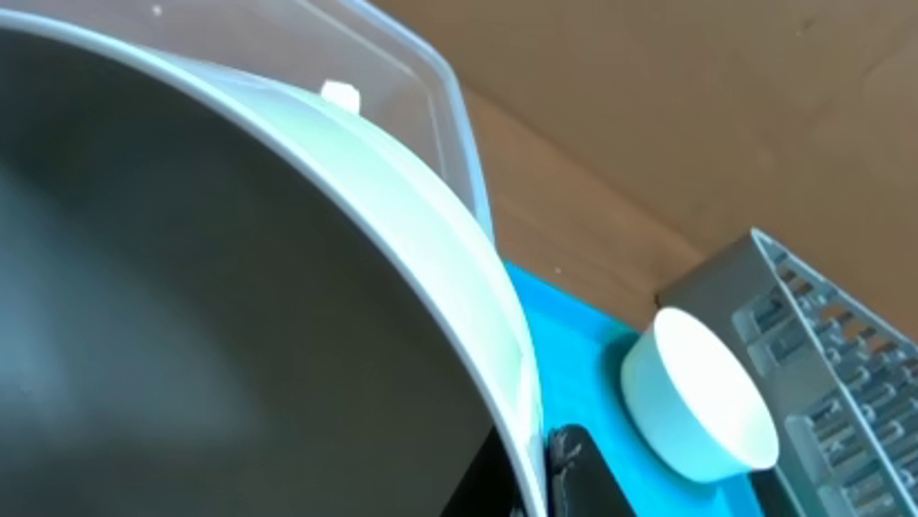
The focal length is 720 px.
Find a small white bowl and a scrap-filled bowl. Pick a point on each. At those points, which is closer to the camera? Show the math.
Small white bowl: pixel (679, 420), depth ~ 43.0 cm
Scrap-filled bowl: pixel (180, 353), depth ~ 13.6 cm
Comparison: 13.6 < 43.0
Closer: scrap-filled bowl
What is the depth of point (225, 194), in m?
0.122
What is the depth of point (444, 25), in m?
0.625
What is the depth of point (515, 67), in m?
0.659
